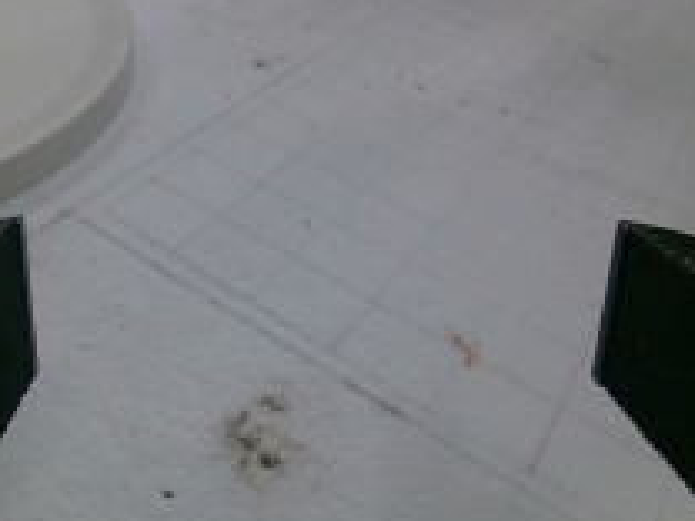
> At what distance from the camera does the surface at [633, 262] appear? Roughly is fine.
103 millimeters
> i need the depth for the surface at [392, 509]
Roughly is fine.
142 millimeters
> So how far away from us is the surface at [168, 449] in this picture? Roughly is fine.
140 millimeters
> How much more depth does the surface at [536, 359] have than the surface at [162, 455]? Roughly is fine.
41 millimeters
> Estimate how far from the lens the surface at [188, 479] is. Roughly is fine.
136 millimeters
